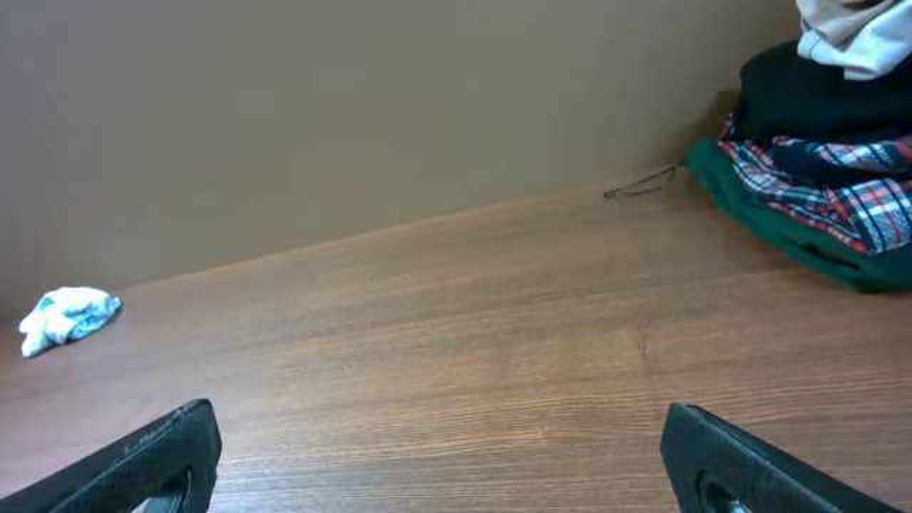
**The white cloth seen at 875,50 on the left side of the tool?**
No.

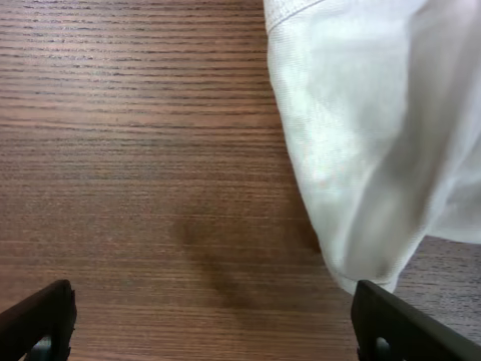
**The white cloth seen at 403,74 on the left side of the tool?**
No.

